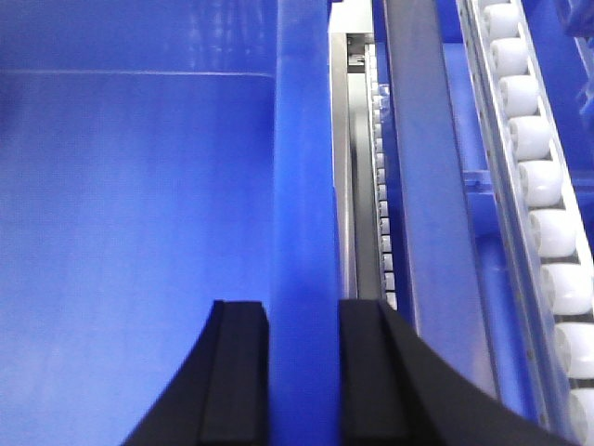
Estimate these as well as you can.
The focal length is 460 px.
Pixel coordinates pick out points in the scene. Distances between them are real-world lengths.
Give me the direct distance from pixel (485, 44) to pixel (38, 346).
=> around 36.4 cm
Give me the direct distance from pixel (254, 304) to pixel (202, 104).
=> around 24.1 cm
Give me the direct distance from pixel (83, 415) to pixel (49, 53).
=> around 23.6 cm
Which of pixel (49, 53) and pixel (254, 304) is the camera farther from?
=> pixel (49, 53)
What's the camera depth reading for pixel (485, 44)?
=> around 34.8 cm
